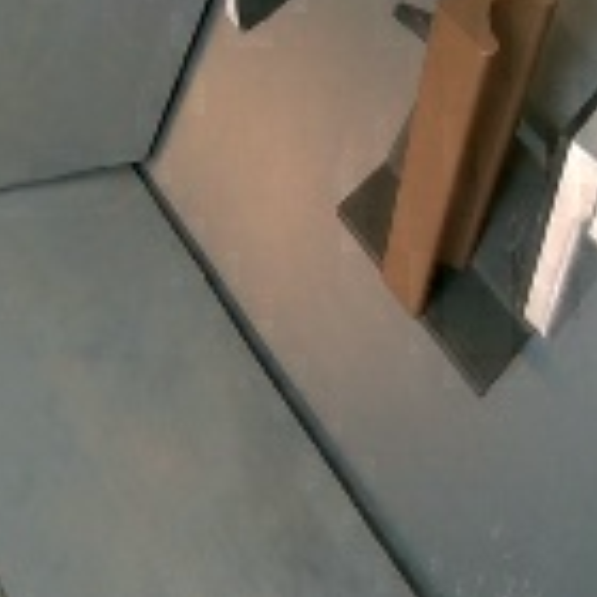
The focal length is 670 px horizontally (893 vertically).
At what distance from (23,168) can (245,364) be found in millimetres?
221

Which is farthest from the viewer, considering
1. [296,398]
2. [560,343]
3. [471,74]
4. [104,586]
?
[296,398]

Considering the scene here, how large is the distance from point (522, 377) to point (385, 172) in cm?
12.4

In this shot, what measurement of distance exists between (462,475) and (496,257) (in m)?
0.107

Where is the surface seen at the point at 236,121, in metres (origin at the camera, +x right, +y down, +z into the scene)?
(-0.044, -0.097, 0.487)

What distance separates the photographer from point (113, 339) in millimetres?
504

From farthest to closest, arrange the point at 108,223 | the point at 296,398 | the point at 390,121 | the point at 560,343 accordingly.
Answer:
the point at 108,223 > the point at 296,398 > the point at 390,121 > the point at 560,343

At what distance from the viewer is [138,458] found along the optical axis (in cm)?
47.3

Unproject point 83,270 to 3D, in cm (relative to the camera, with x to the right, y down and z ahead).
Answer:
(-16.3, -1.7, 52.5)

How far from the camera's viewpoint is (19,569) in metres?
0.457

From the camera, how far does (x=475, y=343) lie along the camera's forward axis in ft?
1.200

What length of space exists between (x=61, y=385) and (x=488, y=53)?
369mm

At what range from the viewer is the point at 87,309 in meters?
0.514

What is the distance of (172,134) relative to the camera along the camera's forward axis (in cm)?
52.8

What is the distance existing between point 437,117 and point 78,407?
1.058 ft

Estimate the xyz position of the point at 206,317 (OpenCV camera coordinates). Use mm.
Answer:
(-67, 10, 503)

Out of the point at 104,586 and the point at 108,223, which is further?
the point at 108,223

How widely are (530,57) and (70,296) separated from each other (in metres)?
0.372

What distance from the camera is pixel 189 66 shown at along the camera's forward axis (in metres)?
0.509

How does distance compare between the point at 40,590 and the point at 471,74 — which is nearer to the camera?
the point at 471,74

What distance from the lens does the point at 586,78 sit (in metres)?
0.338

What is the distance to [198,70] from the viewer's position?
50.5 cm
